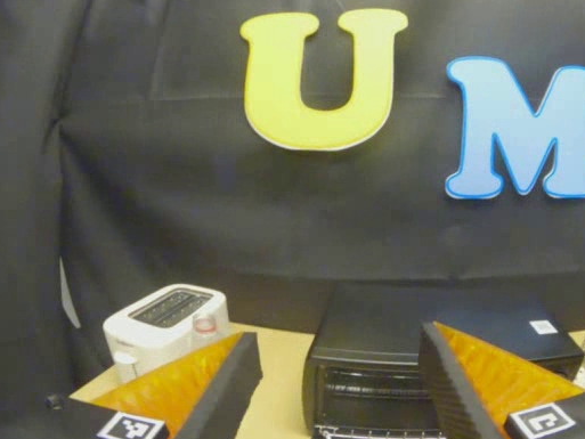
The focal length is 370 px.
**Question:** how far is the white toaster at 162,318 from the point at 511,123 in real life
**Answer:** approx 75.5 centimetres

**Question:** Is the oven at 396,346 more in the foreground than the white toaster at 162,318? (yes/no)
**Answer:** Yes

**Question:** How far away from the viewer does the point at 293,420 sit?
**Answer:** Its depth is about 50.6 centimetres.

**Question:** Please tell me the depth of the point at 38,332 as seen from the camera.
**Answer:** I'd say 72.7 centimetres.

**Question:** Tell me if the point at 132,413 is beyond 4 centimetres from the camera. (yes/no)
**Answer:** Yes

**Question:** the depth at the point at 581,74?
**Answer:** Around 53.3 centimetres.

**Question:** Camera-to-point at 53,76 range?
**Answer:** 72.8 centimetres, roughly.

